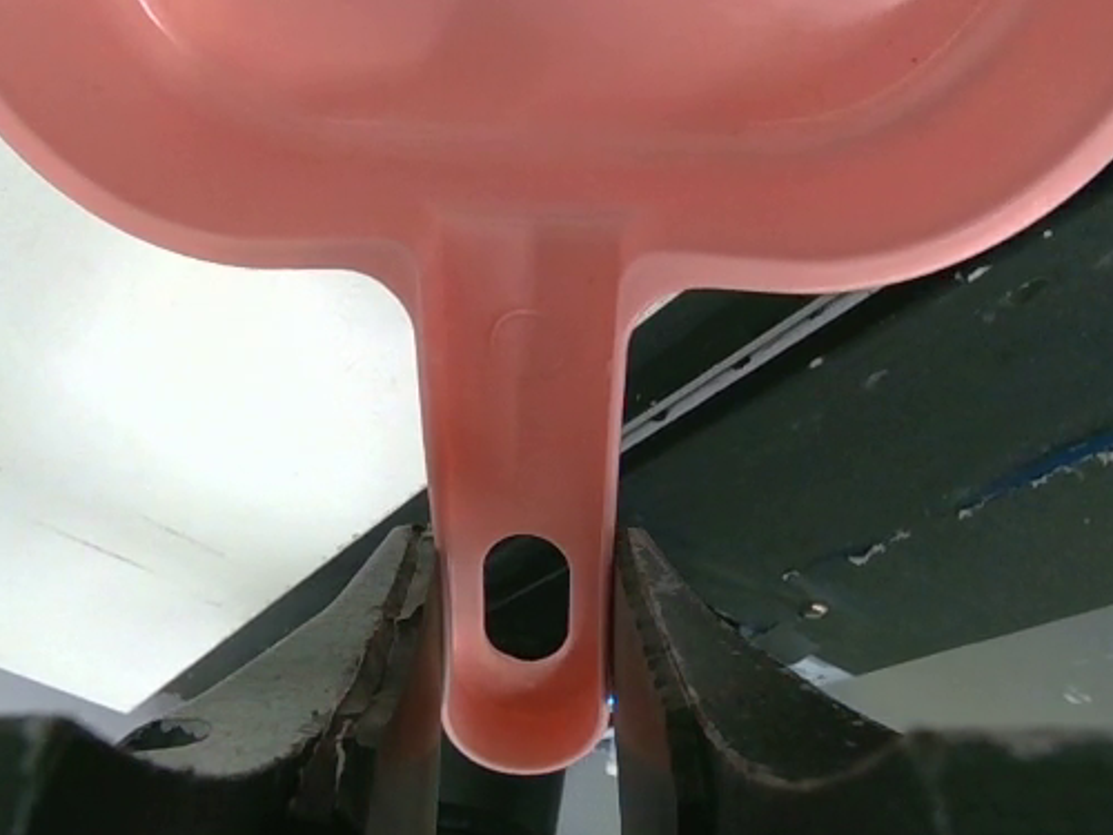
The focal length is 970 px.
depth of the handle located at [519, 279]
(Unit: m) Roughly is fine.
0.11 meters
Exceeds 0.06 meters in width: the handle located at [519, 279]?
nope
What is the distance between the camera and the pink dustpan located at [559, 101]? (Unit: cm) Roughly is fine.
13 centimeters
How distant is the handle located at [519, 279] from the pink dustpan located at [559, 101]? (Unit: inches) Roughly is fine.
1 inch
